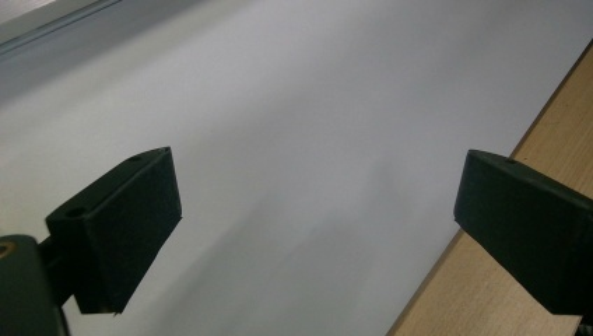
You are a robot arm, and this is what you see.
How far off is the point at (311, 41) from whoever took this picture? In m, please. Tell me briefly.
From where the picture was taken, the point at (311, 41) is about 0.191 metres away.
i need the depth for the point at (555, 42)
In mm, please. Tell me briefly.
Along the camera's viewing axis, the point at (555, 42) is 196 millimetres out.
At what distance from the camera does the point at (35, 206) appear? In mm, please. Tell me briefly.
The z-distance from the camera to the point at (35, 206) is 131 millimetres.
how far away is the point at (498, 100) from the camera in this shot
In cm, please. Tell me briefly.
Relative to the camera, the point at (498, 100) sits at a depth of 17.0 centimetres.
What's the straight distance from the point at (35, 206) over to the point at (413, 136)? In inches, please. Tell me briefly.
The point at (35, 206) and the point at (413, 136) are 7.0 inches apart.
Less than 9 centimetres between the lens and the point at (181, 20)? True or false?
False.
